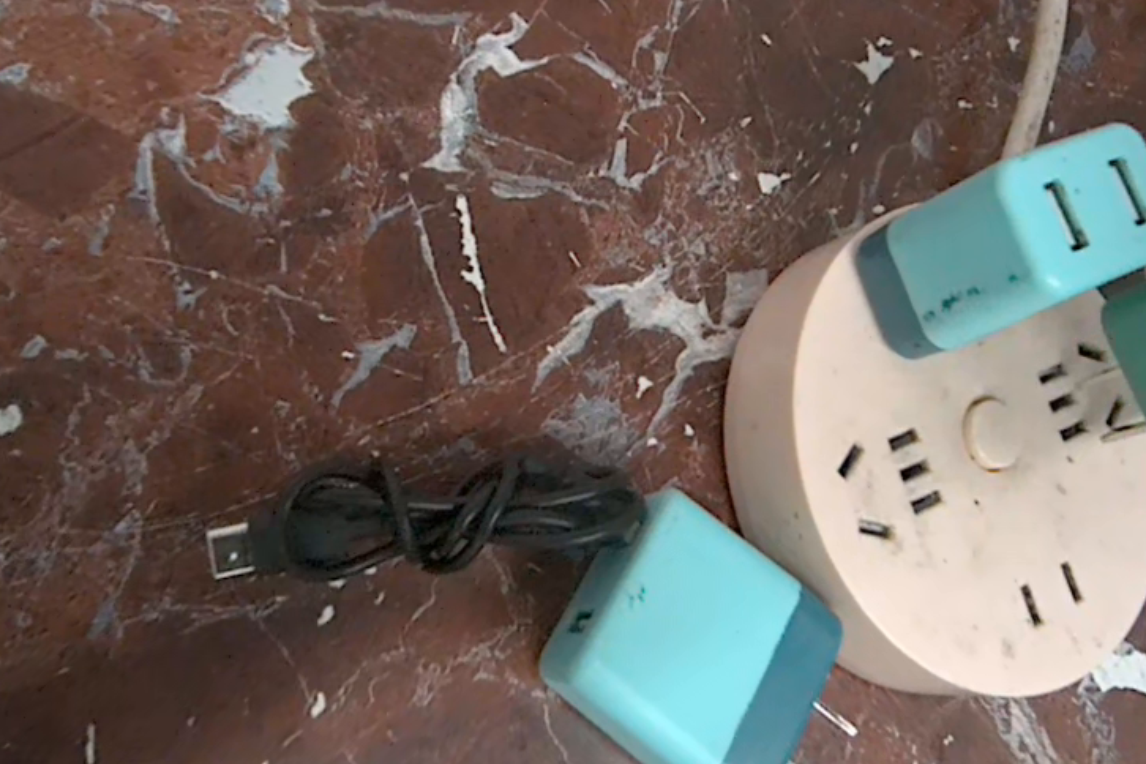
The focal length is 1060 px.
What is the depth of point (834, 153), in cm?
27.1
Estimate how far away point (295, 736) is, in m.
0.191
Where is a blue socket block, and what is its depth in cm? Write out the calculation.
Location: (693, 644)
Opposite edges: (630, 753), (771, 563)
Apparent span = √((771 - 630)² + (753 - 563)²) = 237 px
Real span ≈ 4.2 cm
Distance from the camera = focal length × real span / apparent span = 1060 × 4.2 / 237 = 18.8 cm
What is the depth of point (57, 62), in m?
0.204
